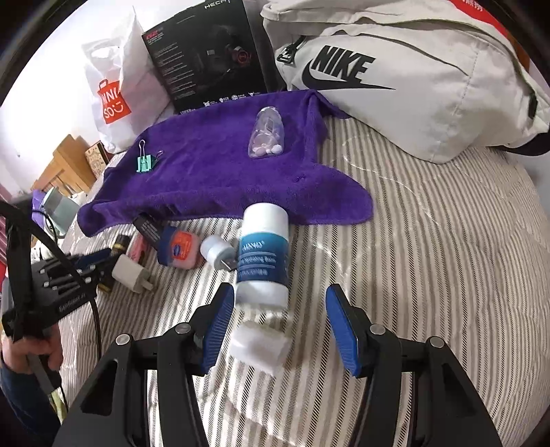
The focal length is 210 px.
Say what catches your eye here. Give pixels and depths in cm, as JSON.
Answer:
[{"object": "white tube", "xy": [263, 254], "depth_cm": 13.3}]

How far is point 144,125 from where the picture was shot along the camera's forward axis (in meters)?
0.345

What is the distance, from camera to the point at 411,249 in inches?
5.75

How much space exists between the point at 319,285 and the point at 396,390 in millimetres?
106

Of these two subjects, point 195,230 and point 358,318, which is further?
point 195,230

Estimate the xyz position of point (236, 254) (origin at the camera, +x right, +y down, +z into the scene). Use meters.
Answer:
(-0.036, 0.018, 0.175)

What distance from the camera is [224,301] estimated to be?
0.092 m

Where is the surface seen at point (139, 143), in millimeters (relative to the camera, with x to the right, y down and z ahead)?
(-266, -172, 309)

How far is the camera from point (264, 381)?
118mm

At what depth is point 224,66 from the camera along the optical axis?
10.94 inches

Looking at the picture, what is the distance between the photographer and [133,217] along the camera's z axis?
218mm

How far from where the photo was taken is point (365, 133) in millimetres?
233

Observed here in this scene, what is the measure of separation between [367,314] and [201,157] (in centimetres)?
26.7

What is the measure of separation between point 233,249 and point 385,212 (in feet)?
0.435

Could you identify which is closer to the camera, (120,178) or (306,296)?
(306,296)

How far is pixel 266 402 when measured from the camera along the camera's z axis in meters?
0.109

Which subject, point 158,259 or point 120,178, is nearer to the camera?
point 158,259

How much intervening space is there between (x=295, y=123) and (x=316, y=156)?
11.3 centimetres
